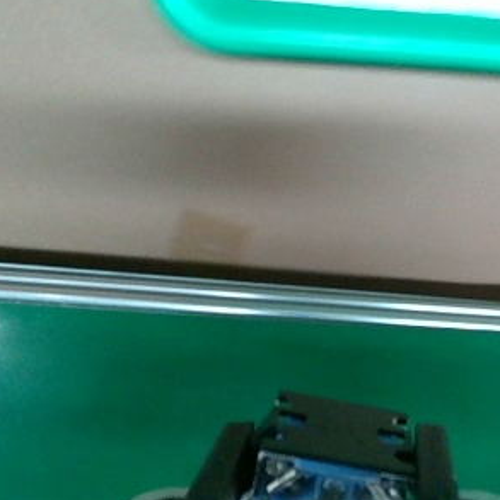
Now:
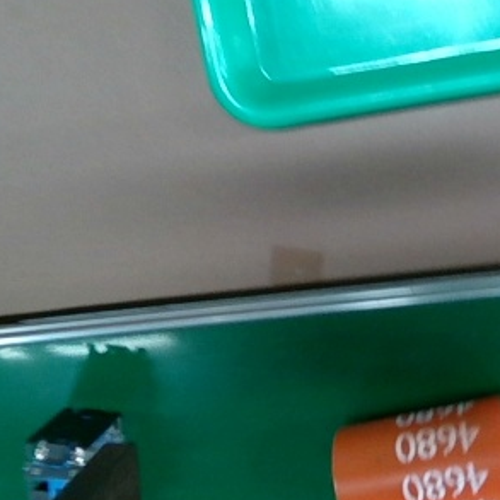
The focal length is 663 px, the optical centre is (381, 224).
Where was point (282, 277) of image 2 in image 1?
[188, 250]
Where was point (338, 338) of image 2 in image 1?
[261, 350]
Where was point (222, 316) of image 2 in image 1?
[103, 293]
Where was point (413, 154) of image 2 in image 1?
[389, 129]
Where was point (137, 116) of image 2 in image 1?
out of view
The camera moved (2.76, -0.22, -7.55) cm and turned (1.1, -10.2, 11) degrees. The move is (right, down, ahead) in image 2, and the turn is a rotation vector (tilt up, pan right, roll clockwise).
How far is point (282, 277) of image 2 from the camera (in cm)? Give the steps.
In image 1: (188, 250)
Lens distortion: small
Corrected for the turn = (188, 250) rotated by (-1.1, 10.2, -11) degrees = (319, 286)
Shift in x = 319 - 282 = 37 px
Pixels from centre = 319 - 381 = -62 px
Depth = (focal length × move right - pixels from centre × move ahead) / shift = (663 × 2.76 - (-62) × (-7.55)) / 37 = (1829.88 - 468.1) / 37 = 1361.78 / 37 = 36.8 cm
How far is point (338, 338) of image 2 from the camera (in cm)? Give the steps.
In image 1: (261, 350)
Lens distortion: small
Corrected for the turn = (261, 350) rotated by (-1.1, 10.2, -11) degrees = (406, 371)
Shift in x = 406 - 338 = 68 px
Pixels from centre = 406 - 381 = 25 px
Depth = (focal length × move right - pixels from centre × move ahead) / shift = (663 × 2.76 - 25 × (-7.55)) / 68 = (1829.88 - (-188.75)) / 68 = 2018.63 / 68 = 29.7 cm
